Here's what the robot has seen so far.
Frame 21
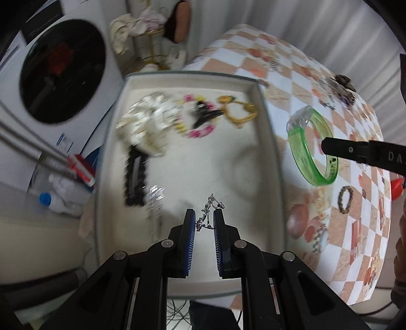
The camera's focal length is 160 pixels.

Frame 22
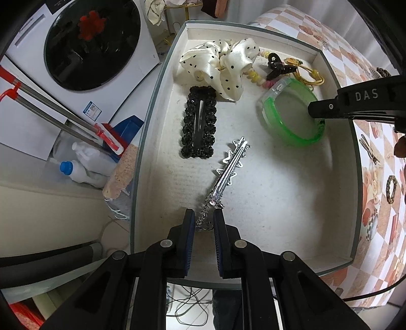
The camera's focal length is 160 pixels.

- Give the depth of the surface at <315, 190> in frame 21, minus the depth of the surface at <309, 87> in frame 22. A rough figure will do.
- 0.06 m.
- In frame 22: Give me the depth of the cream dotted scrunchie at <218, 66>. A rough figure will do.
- 0.11 m.
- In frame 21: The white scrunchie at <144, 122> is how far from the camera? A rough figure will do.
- 0.15 m.
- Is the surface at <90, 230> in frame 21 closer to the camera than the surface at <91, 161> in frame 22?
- Yes.
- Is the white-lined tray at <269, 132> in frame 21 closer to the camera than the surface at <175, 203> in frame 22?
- No.
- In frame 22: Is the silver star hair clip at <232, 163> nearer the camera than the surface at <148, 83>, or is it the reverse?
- The silver star hair clip at <232, 163>.
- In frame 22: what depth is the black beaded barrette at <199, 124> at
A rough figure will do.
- 0.13 m.
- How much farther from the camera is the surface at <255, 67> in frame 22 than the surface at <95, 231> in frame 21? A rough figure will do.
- 0.02 m.
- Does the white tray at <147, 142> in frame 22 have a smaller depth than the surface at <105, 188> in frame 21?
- Yes.
